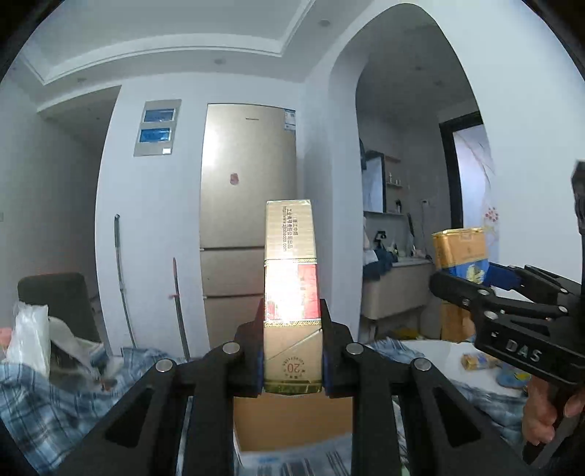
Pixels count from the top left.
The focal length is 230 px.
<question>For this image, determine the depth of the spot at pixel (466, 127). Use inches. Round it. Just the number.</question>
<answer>54</answer>
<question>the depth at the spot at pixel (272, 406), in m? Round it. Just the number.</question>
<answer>0.32</answer>
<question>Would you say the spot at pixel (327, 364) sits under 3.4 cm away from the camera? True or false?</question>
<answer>false</answer>
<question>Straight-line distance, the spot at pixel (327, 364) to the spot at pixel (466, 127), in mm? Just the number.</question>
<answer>2329</answer>
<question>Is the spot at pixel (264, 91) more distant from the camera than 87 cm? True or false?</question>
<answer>true</answer>
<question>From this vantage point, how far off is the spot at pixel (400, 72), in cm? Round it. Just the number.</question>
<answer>124</answer>
